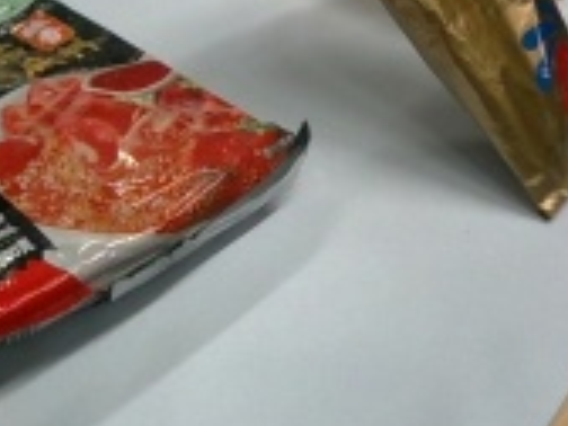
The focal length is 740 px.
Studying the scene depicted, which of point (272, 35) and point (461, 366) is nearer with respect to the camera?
point (461, 366)

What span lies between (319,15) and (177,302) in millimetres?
237

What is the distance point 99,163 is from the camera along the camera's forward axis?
23.5 cm

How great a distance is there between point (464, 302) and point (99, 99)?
14.7cm

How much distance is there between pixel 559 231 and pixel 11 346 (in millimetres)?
203

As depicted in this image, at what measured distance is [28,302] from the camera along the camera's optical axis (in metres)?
0.192

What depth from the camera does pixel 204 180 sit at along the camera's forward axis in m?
0.237

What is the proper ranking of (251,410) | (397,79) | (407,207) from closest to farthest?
(251,410)
(407,207)
(397,79)

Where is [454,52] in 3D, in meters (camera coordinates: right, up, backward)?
(0.065, 0.062, -0.279)

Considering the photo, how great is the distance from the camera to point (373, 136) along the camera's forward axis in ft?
1.078

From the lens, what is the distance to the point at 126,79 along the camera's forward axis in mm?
287

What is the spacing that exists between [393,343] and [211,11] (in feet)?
0.814

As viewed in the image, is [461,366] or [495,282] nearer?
[461,366]

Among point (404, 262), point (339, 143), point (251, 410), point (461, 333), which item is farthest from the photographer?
point (339, 143)

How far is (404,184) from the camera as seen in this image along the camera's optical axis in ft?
0.997

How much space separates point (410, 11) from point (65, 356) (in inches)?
6.81

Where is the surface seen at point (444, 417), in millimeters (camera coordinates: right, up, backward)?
(46, -59, -219)

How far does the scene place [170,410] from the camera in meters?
0.211

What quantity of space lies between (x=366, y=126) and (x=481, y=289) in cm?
10.3

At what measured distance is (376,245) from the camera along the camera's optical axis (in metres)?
0.273

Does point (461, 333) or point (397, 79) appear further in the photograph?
point (397, 79)

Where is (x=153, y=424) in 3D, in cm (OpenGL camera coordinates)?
(-3.6, -5.8, -20.7)

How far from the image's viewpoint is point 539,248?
0.922 ft
